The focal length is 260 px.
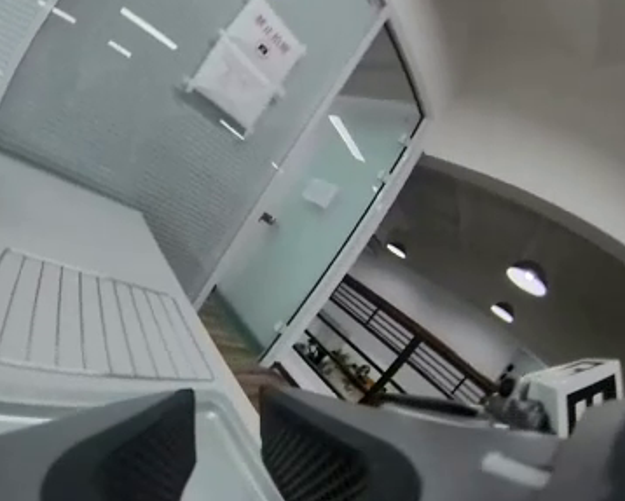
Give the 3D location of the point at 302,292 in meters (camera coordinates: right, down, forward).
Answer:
(-0.065, 0.316, 2.011)

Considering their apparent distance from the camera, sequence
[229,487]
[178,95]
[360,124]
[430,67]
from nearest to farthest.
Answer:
[229,487]
[178,95]
[430,67]
[360,124]

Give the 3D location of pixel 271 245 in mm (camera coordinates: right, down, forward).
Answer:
(-346, -47, 2266)

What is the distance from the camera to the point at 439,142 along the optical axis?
6.891ft

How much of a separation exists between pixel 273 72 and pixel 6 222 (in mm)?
1056

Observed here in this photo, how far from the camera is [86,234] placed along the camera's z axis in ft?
1.357

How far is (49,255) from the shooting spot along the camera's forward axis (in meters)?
0.274

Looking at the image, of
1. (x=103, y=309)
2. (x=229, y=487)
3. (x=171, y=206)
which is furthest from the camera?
(x=171, y=206)

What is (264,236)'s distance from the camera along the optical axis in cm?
231.8

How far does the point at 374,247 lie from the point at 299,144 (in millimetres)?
4584

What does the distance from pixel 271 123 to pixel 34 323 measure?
3.677 ft

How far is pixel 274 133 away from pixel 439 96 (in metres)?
1.610

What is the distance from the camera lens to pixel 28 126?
17.40 inches

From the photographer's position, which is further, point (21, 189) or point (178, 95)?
point (178, 95)

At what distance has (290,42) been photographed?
0.958m

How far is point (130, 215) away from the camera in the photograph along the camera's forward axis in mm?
711

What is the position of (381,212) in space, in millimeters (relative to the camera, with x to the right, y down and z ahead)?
(524, -287, 2066)

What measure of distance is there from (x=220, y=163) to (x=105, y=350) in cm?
92.3

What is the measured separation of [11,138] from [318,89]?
1251 mm

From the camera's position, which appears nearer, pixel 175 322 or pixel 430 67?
pixel 175 322

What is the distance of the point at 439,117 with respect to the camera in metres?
2.107

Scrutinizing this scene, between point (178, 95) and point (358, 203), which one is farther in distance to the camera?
point (358, 203)

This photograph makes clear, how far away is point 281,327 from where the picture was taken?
6.526ft
